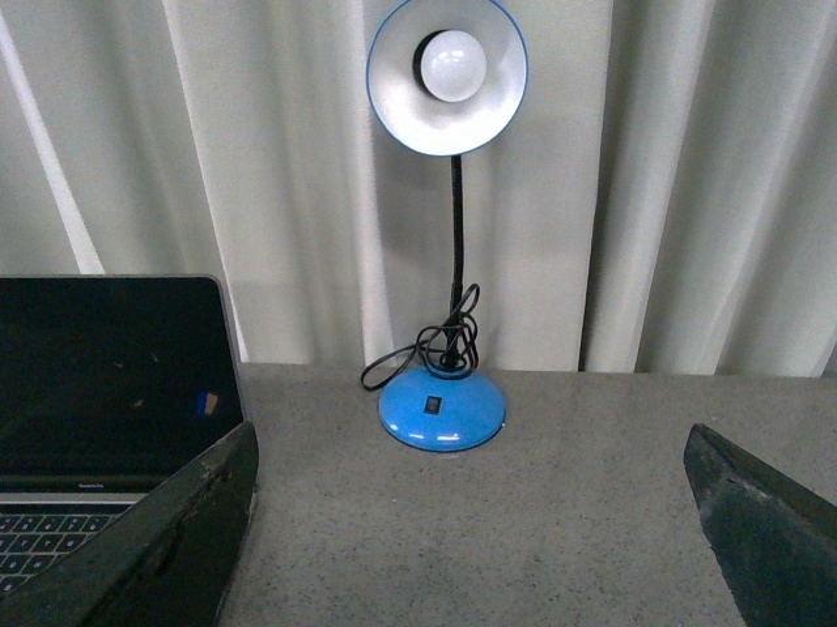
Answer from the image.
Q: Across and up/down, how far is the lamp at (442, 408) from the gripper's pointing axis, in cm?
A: right by 2cm / down by 28cm
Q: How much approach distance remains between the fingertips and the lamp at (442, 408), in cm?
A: roughly 34cm
